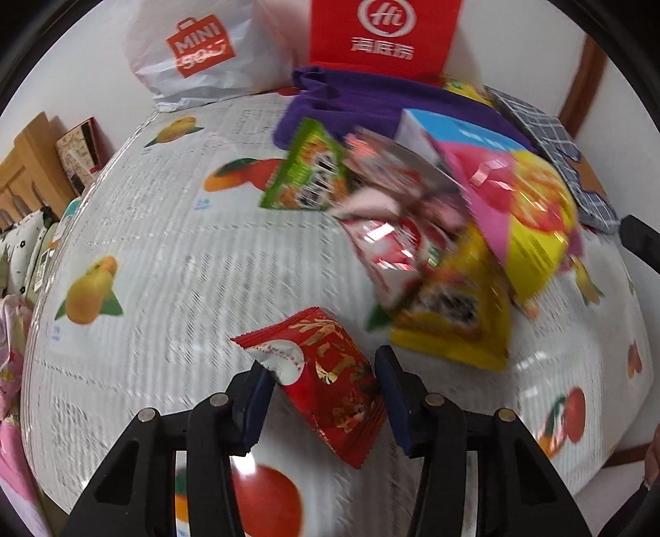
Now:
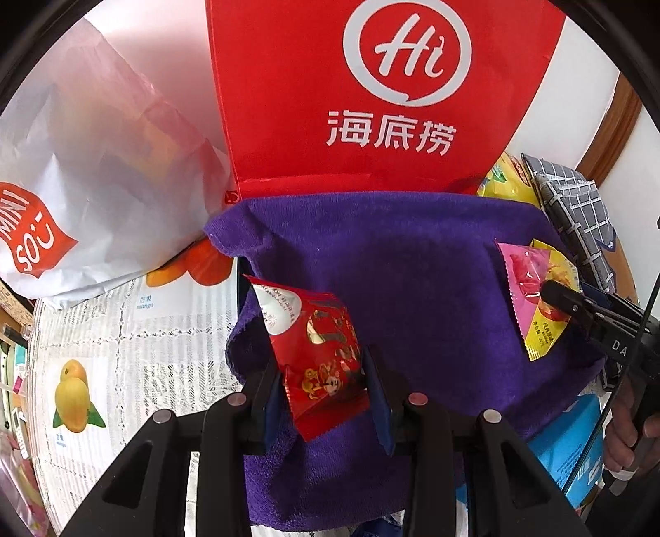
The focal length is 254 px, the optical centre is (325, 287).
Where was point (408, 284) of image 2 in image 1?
[389, 104]
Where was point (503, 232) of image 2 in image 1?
[458, 109]
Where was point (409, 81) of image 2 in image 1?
[386, 27]
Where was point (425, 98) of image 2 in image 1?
[395, 33]
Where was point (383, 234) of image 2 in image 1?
[379, 92]
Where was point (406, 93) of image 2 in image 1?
[386, 32]
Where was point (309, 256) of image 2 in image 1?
[340, 91]
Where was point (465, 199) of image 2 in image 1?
[427, 85]
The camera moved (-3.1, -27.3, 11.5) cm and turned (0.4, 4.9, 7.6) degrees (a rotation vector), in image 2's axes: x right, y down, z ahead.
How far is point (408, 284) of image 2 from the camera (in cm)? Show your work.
Match in image 1: (389, 104)
Lens distortion: too large to triangulate
Depth ≈ 18.7 cm
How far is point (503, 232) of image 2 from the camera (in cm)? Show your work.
Match in image 1: (458, 109)
Lens distortion: too large to triangulate
Depth ≈ 21.9 cm
